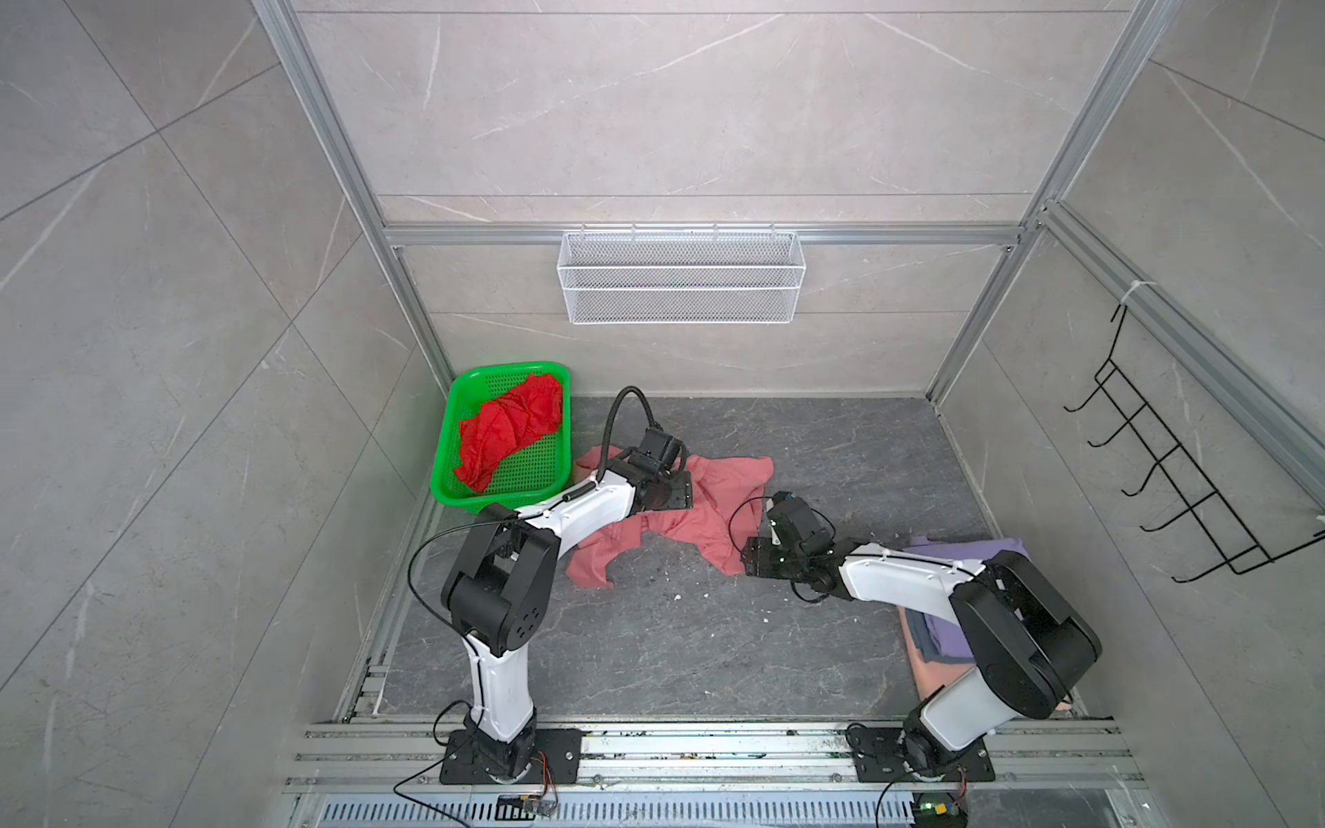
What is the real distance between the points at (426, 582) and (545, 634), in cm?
25.5
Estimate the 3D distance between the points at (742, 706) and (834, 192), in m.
0.882
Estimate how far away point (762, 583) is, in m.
0.930
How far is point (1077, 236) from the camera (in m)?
0.809
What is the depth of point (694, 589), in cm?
92.4
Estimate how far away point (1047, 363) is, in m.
0.920
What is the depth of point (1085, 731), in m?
0.787
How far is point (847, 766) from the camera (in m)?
0.747
